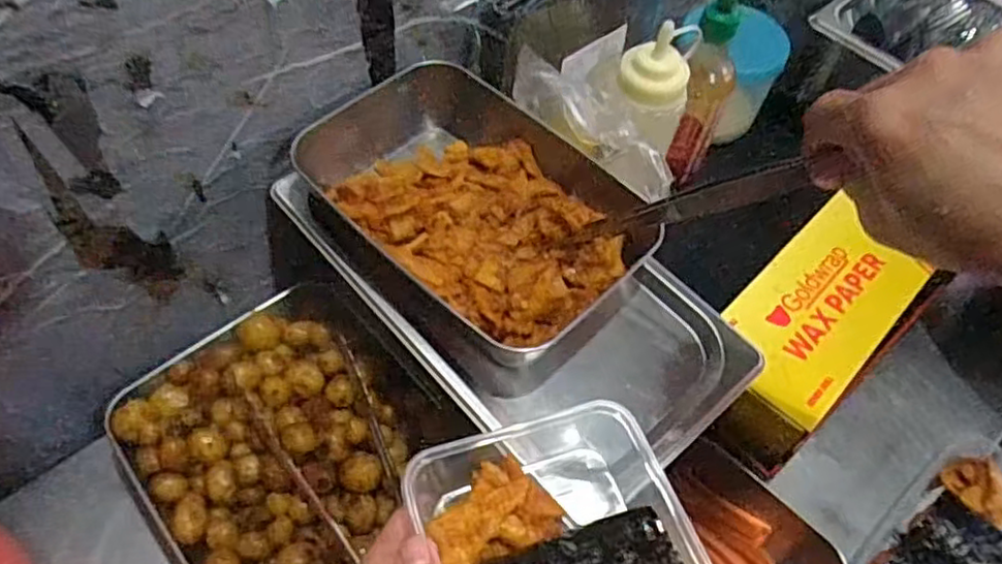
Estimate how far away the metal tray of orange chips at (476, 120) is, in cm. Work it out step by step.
Endpoints: (329, 113), (608, 316)
Physical size ≈ 23.5 cm
Size in the image = √((608 − 329)² + (316 − 113)²) = 345 px
Focal length ≈ 700 px
Distance = focal length × physical size / size in the image = 700 × 23.5 / 345 = 47.7 cm
